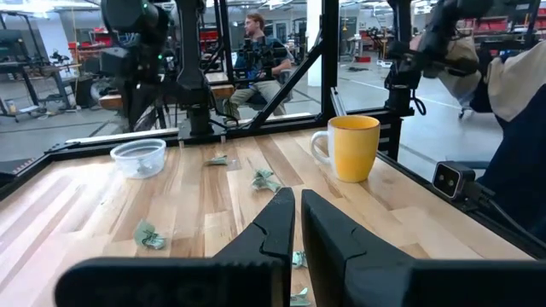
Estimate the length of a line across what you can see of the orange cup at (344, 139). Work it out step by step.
Real span ~ 11.5 cm
Opposite edges: (339, 178), (348, 116)
Span in the image = sqrt((348 - 339)**2 + (178 - 116)**2) = 63 px
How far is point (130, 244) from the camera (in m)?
0.370
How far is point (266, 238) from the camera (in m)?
0.066
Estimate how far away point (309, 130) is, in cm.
77.7
